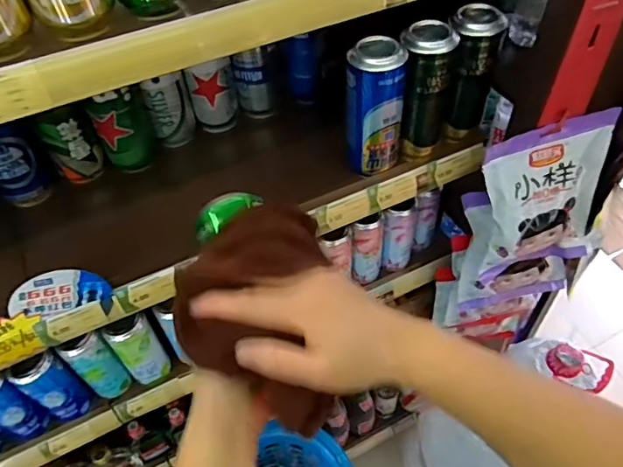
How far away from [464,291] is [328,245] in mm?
240

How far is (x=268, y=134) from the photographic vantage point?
2.586 feet

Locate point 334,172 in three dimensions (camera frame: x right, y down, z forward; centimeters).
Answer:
(3.9, -10.2, 85.2)

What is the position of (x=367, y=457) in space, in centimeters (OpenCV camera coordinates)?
(16.9, 67.0, 152.2)

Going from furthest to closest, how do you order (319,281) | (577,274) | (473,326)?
(473,326)
(577,274)
(319,281)

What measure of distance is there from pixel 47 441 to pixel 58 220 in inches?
12.44

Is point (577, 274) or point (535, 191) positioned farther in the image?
point (577, 274)

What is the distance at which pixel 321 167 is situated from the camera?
33.27 inches

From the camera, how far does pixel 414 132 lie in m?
0.64

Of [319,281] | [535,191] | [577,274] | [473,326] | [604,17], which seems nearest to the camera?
[319,281]

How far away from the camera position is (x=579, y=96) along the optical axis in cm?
58.4

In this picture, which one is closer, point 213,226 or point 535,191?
point 213,226

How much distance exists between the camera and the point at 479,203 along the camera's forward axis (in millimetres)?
683

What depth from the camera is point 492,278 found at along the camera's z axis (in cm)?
75.5

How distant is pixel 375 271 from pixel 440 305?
0.15 meters

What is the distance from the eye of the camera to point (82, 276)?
1.766ft

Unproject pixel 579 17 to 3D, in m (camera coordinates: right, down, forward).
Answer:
(0.260, -0.210, 0.494)

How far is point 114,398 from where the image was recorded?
73.9 centimetres

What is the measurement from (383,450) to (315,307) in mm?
1312

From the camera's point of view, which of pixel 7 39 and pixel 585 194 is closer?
pixel 7 39

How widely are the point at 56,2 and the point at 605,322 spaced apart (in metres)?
1.69

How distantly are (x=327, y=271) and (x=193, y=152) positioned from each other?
44.6cm

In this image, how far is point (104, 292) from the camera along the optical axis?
1.837ft
